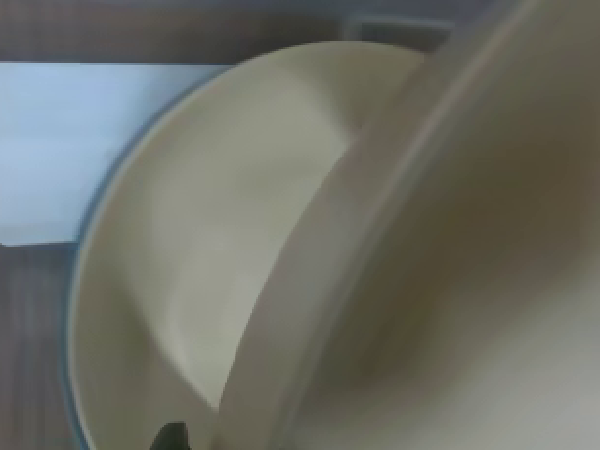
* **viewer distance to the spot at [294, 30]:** 12.0 in
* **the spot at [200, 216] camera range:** 10.3 in
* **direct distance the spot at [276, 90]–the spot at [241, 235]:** 2.7 in
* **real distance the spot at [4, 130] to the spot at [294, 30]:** 5.6 in
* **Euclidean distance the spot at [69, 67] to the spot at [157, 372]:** 5.2 in
